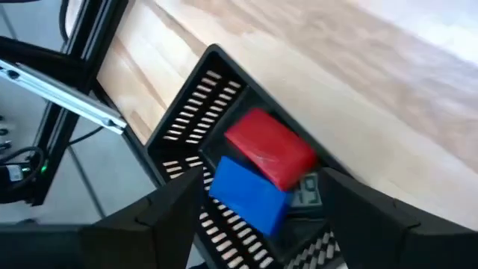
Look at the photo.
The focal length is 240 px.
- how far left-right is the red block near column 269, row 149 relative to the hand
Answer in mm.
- right by 11 millimetres
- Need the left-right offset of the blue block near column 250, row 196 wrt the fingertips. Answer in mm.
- left by 2 millimetres
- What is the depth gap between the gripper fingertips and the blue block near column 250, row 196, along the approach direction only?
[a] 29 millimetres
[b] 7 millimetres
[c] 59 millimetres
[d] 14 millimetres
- [c] 59 millimetres
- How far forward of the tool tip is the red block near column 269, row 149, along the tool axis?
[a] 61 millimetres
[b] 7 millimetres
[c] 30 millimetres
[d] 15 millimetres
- [a] 61 millimetres
